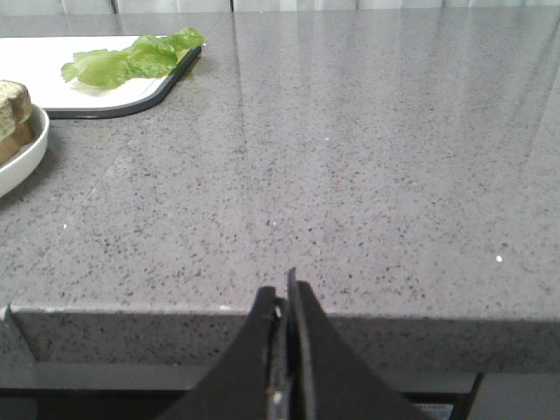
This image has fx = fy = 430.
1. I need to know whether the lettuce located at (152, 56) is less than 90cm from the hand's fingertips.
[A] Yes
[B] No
A
